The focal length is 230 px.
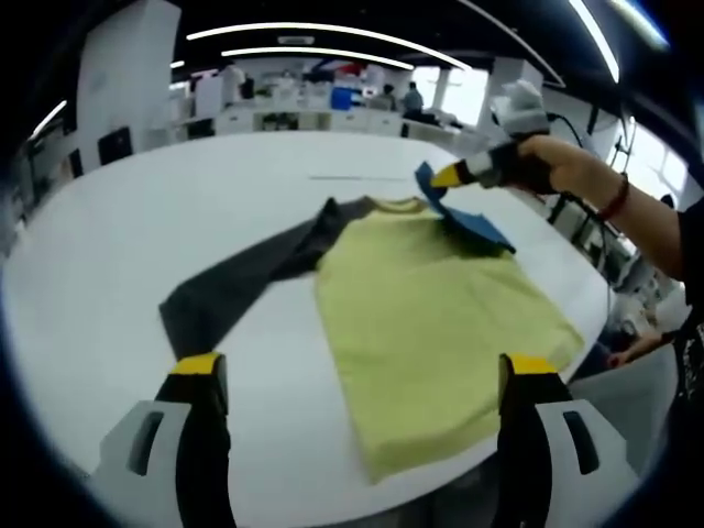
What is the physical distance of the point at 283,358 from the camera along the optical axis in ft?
0.623

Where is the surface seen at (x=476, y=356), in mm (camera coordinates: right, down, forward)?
(124, 105, 211)

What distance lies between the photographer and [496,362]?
20.6 cm

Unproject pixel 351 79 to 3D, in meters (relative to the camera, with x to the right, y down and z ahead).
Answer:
(-0.243, -4.606, 4.750)

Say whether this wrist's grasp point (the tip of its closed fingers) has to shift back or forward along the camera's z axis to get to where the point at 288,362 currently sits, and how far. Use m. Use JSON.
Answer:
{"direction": "forward", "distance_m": 0.064}

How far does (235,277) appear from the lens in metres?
0.245

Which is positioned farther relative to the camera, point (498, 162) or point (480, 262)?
point (480, 262)

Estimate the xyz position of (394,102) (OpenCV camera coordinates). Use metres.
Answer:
(0.668, -3.096, 3.889)

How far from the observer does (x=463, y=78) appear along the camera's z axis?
406.2 cm

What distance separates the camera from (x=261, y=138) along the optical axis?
79.0 cm

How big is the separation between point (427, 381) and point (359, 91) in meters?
6.292

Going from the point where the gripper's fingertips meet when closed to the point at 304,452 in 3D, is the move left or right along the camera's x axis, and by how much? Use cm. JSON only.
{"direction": "left", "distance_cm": 4.1}

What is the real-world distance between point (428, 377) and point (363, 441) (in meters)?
0.085

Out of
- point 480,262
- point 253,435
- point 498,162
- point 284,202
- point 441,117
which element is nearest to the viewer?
point 253,435

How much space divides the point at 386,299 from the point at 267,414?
6.78 inches

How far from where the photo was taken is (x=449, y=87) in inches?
181.04

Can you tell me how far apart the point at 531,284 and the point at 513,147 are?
24.1 centimetres

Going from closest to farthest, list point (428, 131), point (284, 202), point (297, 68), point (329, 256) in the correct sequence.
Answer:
point (329, 256) → point (284, 202) → point (428, 131) → point (297, 68)

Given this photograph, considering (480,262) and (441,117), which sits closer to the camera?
(480,262)

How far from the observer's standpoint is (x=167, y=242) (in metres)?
0.271

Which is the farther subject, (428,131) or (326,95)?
(428,131)

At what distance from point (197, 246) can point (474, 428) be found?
398mm

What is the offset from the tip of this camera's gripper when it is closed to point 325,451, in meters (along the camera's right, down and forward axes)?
(-0.025, 0.097, 0.007)

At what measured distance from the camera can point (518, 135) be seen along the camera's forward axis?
19.7cm

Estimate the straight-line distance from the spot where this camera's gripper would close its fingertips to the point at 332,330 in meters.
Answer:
0.101

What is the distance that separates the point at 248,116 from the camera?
1717 millimetres

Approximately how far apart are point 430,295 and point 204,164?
26.82 inches
